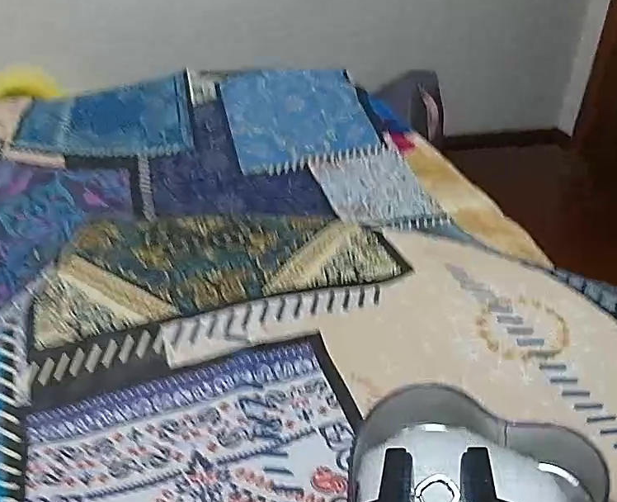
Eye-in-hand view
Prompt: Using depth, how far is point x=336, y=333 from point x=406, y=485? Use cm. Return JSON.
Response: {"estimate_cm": 18.1}

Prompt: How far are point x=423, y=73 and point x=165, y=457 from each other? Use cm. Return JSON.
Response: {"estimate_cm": 139.8}

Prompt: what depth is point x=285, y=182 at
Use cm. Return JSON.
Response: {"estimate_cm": 60.9}

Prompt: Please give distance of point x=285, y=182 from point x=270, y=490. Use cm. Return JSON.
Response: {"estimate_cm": 44.5}

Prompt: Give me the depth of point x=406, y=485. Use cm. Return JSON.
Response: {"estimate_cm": 9.7}

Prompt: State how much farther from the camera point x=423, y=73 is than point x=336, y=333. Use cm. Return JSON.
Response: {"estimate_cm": 113.3}

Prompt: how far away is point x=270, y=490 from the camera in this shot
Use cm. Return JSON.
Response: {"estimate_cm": 20.4}

